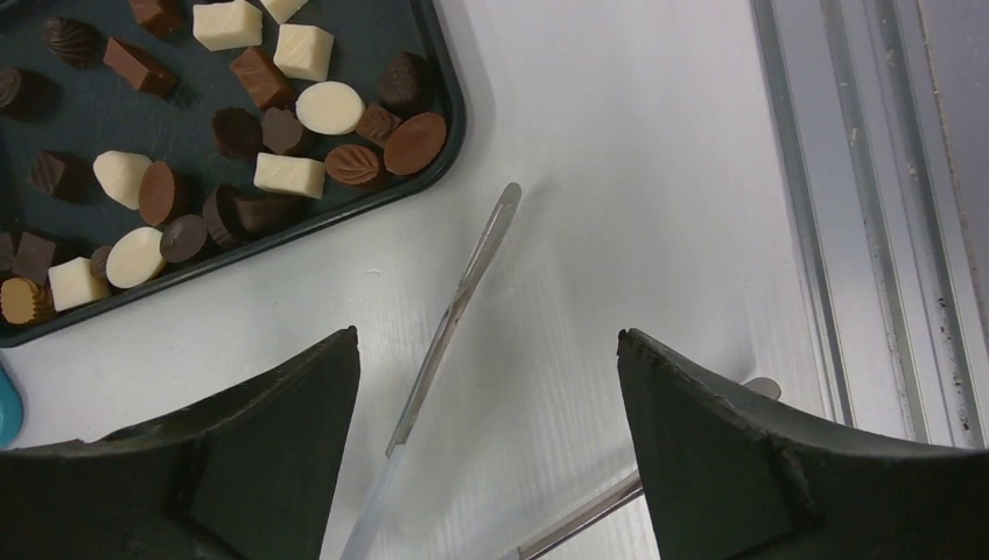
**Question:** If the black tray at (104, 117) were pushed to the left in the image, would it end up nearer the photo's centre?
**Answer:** no

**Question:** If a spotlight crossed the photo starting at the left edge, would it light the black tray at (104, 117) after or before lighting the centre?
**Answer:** before

